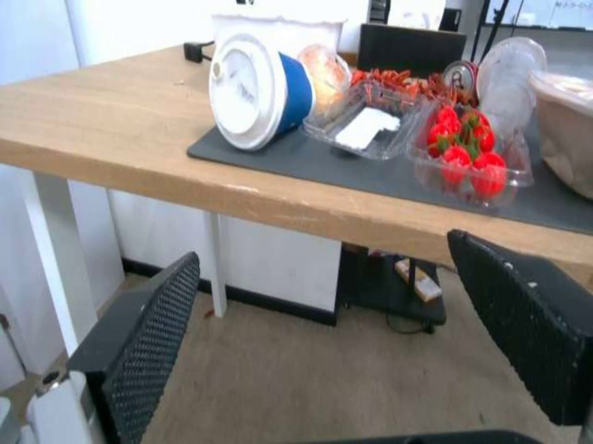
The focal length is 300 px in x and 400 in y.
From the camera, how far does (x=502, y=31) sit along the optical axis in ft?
7.289

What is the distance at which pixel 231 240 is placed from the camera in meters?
1.094

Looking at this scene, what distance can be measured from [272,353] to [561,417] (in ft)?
3.367

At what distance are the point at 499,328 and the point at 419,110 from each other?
306mm

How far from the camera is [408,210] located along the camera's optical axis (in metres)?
0.242

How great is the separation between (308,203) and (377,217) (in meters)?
0.054

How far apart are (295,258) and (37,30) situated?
86.7 cm

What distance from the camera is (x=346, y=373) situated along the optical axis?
3.304 ft

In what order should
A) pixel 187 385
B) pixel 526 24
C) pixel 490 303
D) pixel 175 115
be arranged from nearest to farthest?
pixel 490 303
pixel 175 115
pixel 187 385
pixel 526 24

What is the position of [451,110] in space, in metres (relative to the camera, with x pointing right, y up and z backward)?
(0.186, 0.108, -0.362)

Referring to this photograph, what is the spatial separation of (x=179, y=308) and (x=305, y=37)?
14.22 inches

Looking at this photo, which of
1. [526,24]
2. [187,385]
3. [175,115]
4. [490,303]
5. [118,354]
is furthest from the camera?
[526,24]

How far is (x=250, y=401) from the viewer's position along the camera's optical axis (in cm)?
91.6

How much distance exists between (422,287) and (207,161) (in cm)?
109.2

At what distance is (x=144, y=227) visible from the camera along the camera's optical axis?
1163 millimetres

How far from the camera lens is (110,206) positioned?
45.54 inches

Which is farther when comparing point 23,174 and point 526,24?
point 526,24

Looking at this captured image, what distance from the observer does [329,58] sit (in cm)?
35.0

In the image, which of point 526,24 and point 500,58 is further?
point 526,24

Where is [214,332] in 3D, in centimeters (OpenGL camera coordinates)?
(-30.2, -28.2, -108.6)

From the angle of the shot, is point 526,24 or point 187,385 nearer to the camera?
point 187,385

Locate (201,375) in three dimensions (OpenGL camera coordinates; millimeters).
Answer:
(-311, -355, -964)

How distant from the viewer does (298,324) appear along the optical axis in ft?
3.725
